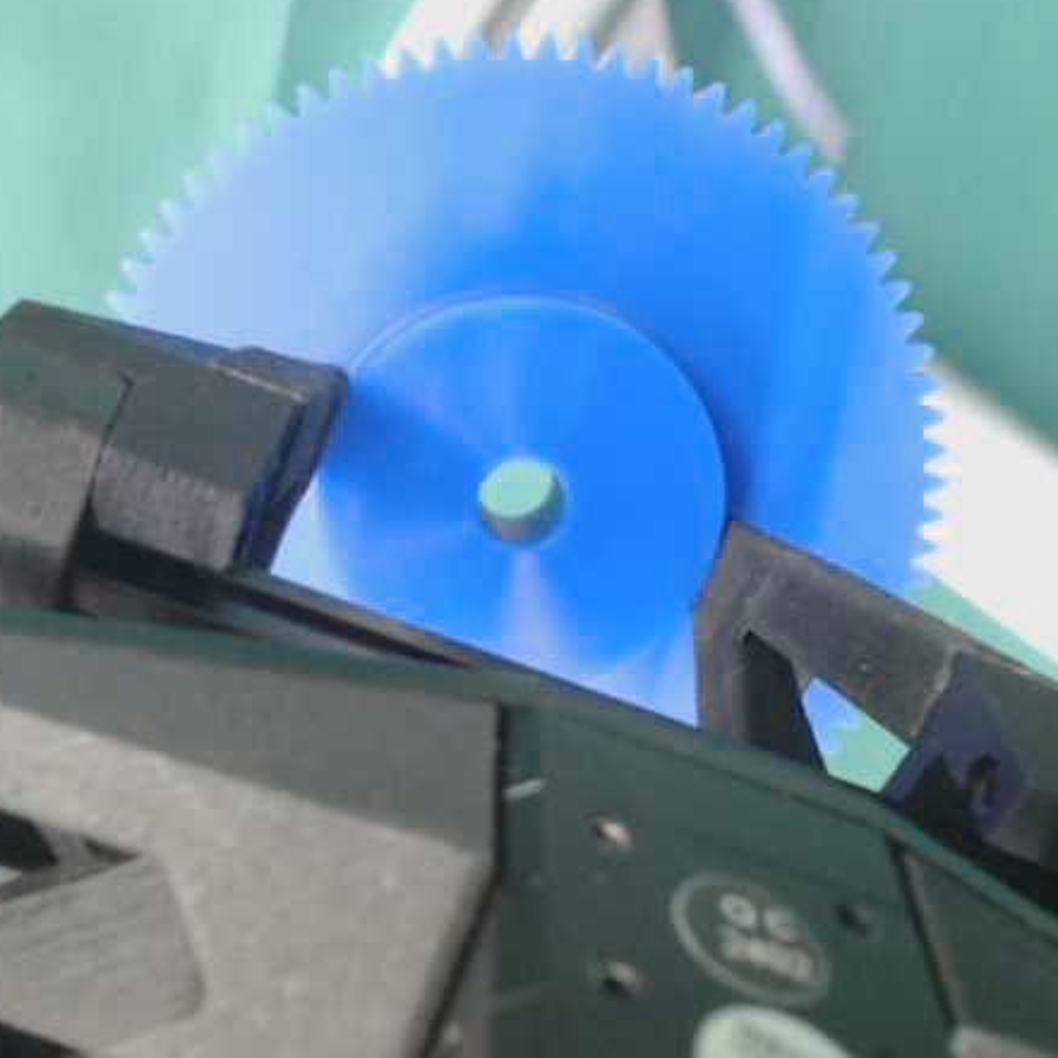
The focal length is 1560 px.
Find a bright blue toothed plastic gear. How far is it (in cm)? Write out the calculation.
Position in the image: (557, 260)
Endpoints: (374, 69), (693, 596)
Span in the image = sqrt((693 - 374)^2 + (596 - 69)^2) = 616 px
True span ≈ 6.8 cm
Depth = focal length * true span / span in the image = 1560 * 6.8 / 616 = 17.2 cm
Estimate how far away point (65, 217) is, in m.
0.281
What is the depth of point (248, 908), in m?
0.090
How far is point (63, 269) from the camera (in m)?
0.283
